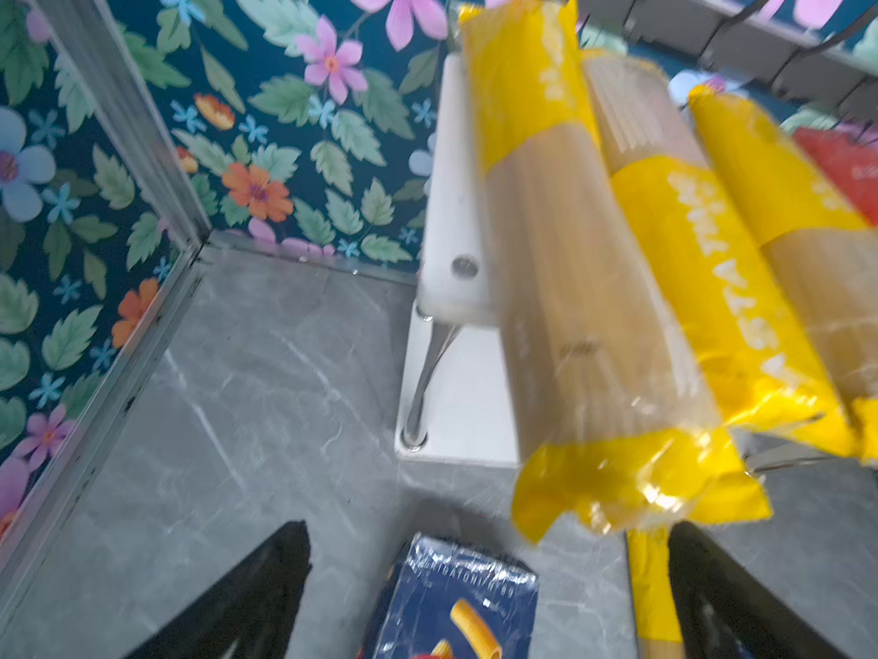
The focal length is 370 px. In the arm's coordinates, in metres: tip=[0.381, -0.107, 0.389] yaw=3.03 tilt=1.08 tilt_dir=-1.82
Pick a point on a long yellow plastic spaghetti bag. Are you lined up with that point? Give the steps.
Long yellow plastic spaghetti bag: at (634, 458)
Spot straight below the gripper: (401, 585)
Gap right in the picture ≈ 0.044 m
Gap up in the picture ≈ 0.022 m
Picture right, in the arm's axes = (cos(yaw), sin(yaw)) = (cos(3.03), sin(3.03)) = (-0.994, 0.111)
Picture up, in the arm's axes = (-sin(yaw), cos(yaw)) = (-0.111, -0.994)
Move = gap right * picture right + gap up * picture up = 0.044 * (-0.994, 0.111) + 0.022 * (-0.111, -0.994) = (-0.046, -0.017) m
New position = tip + move = (0.381, -0.107) + (-0.046, -0.017) = (0.335, -0.124) m
Distance to move = sqrt((-0.046)^2 + (-0.017)^2) = 0.049 m
Lined up (within 0.02 m)? 0.049 >= 0.02, so no
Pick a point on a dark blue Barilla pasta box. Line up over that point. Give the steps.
Dark blue Barilla pasta box: at (459, 598)
Spot straight below the gripper: (401, 585)
Gap right in the picture ≈ 0.055 m
Gap up in the picture ≈ -0.010 m
Picture right, in the arm's axes = (cos(yaw), sin(yaw)) = (cos(3.03), sin(3.03)) = (-0.994, 0.111)
Picture up, in the arm's axes = (-sin(yaw), cos(yaw)) = (-0.111, -0.994)
Move = gap right * picture right + gap up * picture up = 0.055 * (-0.994, 0.111) + (-0.010) * (-0.111, -0.994) = (-0.054, 0.016) m
New position = tip + move = (0.381, -0.107) + (-0.054, 0.016) = (0.327, -0.091) m
Distance to move = sqrt((-0.054)^2 + 0.016^2) = 0.056 m
Already lined up (within 0.02 m)? 0.056 >= 0.02, so no
